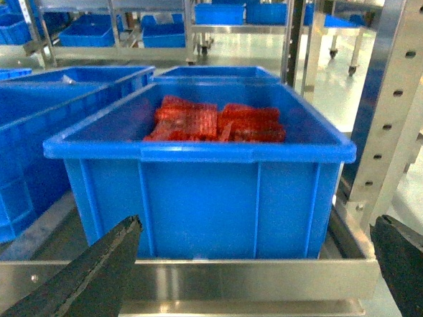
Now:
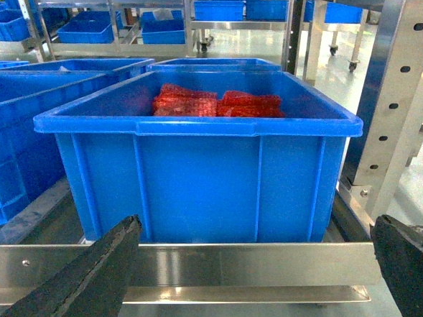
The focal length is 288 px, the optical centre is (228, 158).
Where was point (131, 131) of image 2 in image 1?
[135, 156]
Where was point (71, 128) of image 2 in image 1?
[79, 154]
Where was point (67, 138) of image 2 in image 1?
[75, 163]
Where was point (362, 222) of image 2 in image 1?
[357, 239]
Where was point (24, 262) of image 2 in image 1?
[33, 278]
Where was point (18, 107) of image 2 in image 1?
[26, 127]
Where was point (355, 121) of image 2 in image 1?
[348, 147]
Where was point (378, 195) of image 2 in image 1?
[373, 210]
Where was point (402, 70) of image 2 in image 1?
[395, 93]
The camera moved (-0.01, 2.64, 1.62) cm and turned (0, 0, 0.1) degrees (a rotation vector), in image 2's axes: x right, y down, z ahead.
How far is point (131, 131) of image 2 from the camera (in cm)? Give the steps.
Same point in image 1: (135, 156)
Lens distortion: small
With the camera's turn undone = (135, 156) rotated by (0, 0, -0.1) degrees = (135, 156)
Disparity in y = 156 − 131 = 25 px
Pixels from centre = 156 − 158 = -2 px
Depth = (focal length × move down − pixels from centre × move ahead) / disparity = (288 × 2.64 − (-2) × 1.62) / 25 = (760.32 − (-3.24)) / 25 = 763.56 / 25 = 30.5 cm
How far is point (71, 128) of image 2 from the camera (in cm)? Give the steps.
Same point in image 1: (79, 154)
Lens distortion: small
With the camera's turn undone = (79, 154) rotated by (0, 0, -0.1) degrees = (79, 154)
Disparity in y = 154 − 128 = 26 px
Pixels from centre = 154 − 158 = -4 px
Depth = (focal length × move down − pixels from centre × move ahead) / disparity = (288 × 2.64 − (-4) × 1.62) / 26 = (760.32 − (-6.48)) / 26 = 766.8 / 26 = 29.5 cm
